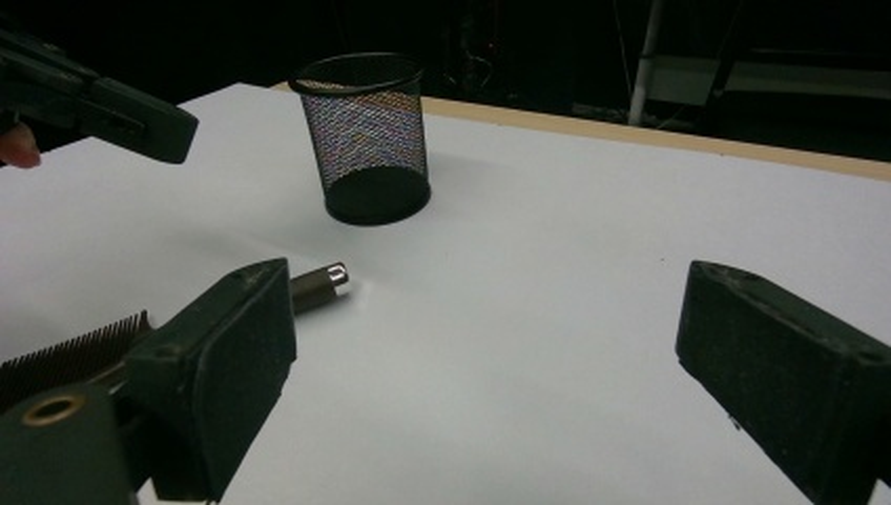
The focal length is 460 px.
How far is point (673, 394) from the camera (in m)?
0.207
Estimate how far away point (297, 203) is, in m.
0.364
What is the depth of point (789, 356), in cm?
6.3
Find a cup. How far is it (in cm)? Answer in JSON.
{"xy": [364, 135], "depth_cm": 29.0}
